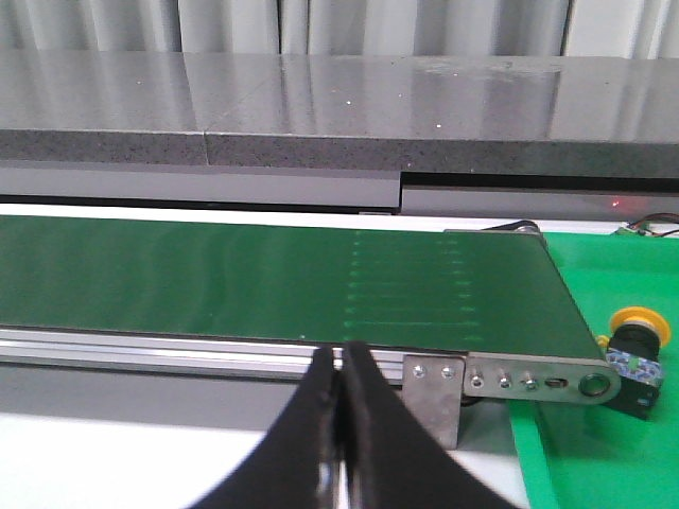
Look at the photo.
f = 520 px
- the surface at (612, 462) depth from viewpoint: 12 inches
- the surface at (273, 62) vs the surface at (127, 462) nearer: the surface at (127, 462)
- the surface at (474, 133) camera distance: 23 inches
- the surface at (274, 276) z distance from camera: 14 inches
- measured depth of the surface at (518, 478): 12 inches
